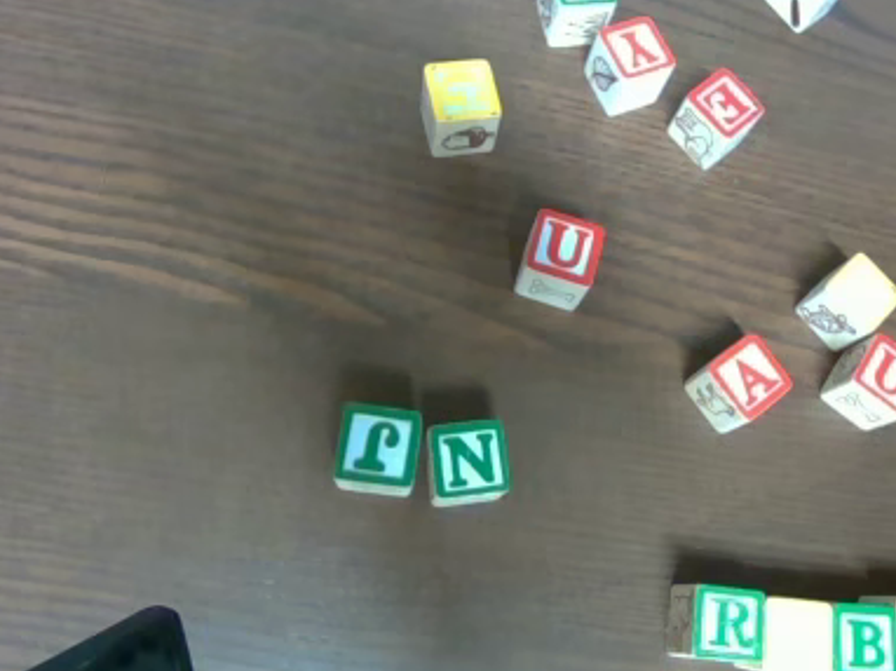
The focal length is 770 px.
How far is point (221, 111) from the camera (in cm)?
34.6
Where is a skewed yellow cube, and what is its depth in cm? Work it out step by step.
Pixel: (460, 97)
Edge pixels: (458, 61), (465, 154)
Apparent size = √((465 - 458)² + (154 - 61)²) = 93 px
Real size ≈ 4.1 cm
Depth = focal length × real size / apparent size = 770 × 4.1 / 93 = 33.9 cm
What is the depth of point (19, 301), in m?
0.308
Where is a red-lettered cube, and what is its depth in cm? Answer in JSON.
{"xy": [878, 381], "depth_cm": 34.4}
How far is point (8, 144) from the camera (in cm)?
32.3
